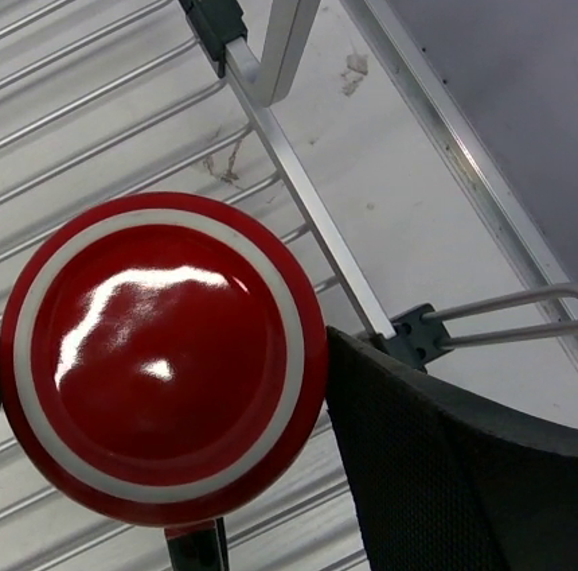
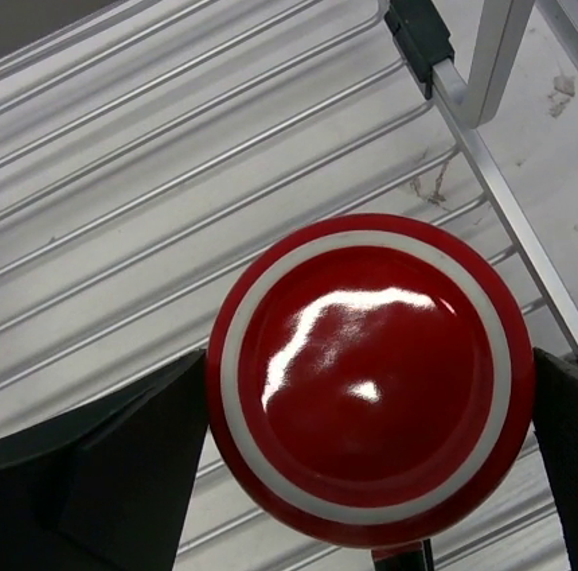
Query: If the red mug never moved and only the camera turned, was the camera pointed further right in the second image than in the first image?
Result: No.
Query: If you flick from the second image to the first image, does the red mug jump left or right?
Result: Left.
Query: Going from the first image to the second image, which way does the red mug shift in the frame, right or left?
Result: Right.
